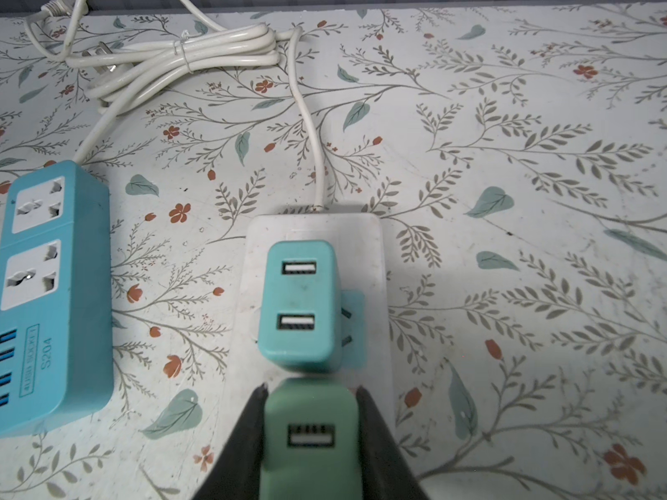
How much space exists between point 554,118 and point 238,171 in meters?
0.238

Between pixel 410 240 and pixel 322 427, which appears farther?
pixel 410 240

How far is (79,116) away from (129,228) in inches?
5.76

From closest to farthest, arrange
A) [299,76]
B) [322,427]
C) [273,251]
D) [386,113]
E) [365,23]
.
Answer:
1. [322,427]
2. [273,251]
3. [386,113]
4. [299,76]
5. [365,23]

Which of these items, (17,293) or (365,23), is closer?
(17,293)

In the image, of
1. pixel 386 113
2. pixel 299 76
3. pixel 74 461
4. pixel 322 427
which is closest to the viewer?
pixel 322 427

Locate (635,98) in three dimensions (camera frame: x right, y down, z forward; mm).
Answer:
(218, -103, 220)

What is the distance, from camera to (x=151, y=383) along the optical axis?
0.158 metres

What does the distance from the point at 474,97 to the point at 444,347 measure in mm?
184

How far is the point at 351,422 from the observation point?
76 mm

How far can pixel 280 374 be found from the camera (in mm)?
129

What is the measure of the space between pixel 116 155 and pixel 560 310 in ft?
1.100

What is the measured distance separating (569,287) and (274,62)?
0.891 ft

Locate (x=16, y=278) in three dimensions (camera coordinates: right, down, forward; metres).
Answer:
(-0.192, 0.016, 0.156)

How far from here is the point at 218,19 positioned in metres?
0.294

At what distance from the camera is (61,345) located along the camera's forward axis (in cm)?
13.8

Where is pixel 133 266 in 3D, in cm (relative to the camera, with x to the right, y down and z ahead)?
(-14.0, 1.0, 18.7)

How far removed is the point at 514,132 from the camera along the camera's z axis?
214 millimetres

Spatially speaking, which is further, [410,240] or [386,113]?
[386,113]

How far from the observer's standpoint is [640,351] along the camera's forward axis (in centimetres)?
15.7

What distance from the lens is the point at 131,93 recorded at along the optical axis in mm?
225

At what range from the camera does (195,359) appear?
16.3 centimetres

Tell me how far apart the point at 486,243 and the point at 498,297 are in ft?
0.104
